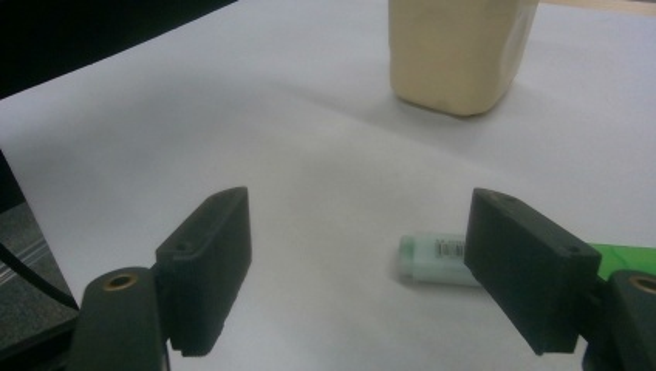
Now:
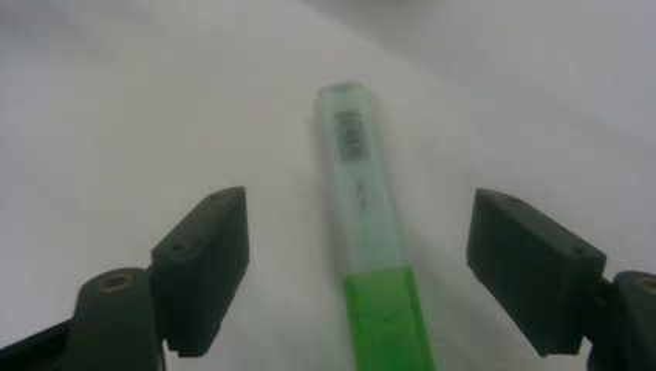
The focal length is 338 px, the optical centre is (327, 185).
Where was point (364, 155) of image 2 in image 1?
hidden
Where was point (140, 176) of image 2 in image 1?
[284, 251]
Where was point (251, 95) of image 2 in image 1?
[363, 190]
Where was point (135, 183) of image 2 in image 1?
[281, 256]
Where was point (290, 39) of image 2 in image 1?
[384, 153]
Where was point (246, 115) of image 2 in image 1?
[362, 204]
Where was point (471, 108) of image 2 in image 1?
[535, 191]
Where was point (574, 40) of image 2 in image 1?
[596, 143]
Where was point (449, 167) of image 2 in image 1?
hidden
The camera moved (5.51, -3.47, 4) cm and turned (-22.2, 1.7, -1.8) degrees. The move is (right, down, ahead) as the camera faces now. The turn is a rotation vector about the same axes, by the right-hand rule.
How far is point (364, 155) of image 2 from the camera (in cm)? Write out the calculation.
Same point in image 1: hidden, so can't triangulate
Depth ≈ 13.0 cm
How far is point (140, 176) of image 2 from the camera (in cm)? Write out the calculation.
Same point in image 1: (284, 251)
Lens distortion: small
With the camera's turn undone = (284, 251) rotated by (22.2, -1.7, 1.8) degrees = (274, 117)
Parallax in x = 274 − 140 = 134 px
Pixels from centre = 274 − 327 = -53 px
Depth = (focal length × move right − pixels from centre × move ahead) ÷ parallax = (338 × 5.51 − (-53) × 4) ÷ 134 = (1862.38 − (-212)) ÷ 134 = 2074.38 ÷ 134 = 15.5 cm
